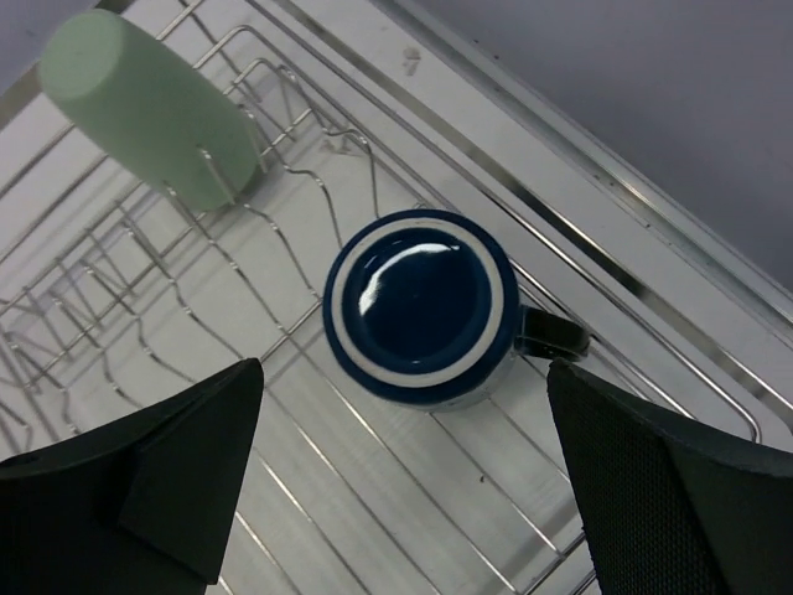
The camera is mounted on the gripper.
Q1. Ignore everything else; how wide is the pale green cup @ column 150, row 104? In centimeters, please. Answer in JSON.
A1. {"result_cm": 6.6}

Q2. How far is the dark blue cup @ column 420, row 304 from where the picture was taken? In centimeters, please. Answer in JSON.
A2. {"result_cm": 19.8}

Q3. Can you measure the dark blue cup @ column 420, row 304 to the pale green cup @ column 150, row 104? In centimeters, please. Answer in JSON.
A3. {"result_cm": 18.0}

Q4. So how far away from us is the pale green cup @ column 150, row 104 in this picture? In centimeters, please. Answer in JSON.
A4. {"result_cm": 24.9}

